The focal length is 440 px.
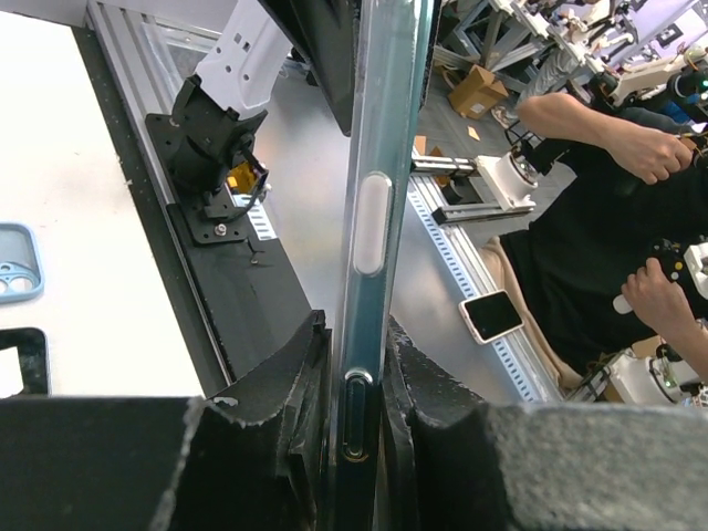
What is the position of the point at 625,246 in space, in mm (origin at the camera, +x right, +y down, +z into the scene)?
(534, -46, 846)

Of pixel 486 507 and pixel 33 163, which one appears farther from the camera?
pixel 33 163

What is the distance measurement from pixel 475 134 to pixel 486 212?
7.267 feet

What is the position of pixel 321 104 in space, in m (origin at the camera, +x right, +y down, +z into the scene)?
(-0.058, -0.289, 0.757)

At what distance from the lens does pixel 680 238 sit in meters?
0.788

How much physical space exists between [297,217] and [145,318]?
24.7cm

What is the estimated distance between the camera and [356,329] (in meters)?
0.094

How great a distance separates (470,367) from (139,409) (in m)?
0.665

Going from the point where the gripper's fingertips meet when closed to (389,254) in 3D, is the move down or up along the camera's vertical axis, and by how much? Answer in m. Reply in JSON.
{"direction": "up", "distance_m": 0.021}

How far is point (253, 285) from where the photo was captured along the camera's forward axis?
492 millimetres

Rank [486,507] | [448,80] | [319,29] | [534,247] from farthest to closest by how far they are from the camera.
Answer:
[448,80] → [534,247] → [319,29] → [486,507]

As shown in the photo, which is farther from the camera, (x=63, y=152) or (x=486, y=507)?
(x=63, y=152)

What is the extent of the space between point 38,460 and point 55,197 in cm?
45.7

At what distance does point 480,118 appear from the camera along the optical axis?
10.272 ft

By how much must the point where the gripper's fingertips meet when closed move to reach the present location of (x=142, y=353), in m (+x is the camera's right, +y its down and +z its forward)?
(-0.192, 0.058, 0.239)

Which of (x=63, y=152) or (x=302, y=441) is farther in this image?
(x=63, y=152)

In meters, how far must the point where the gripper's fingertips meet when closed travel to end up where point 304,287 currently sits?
0.395

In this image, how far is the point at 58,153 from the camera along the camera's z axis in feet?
1.385

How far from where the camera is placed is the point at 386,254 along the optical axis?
92mm

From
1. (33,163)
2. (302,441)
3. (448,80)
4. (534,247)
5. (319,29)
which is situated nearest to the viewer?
(302,441)

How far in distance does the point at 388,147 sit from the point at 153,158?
48.2cm

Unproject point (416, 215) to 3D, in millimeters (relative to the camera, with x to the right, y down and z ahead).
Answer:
(109, -96, 766)

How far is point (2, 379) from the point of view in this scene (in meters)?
0.318

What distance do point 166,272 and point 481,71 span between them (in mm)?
3057

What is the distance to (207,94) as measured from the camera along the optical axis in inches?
17.14

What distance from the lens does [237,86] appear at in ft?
1.379

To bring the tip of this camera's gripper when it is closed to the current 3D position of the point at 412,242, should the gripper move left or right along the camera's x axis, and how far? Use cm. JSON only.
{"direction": "right", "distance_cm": 9.4}
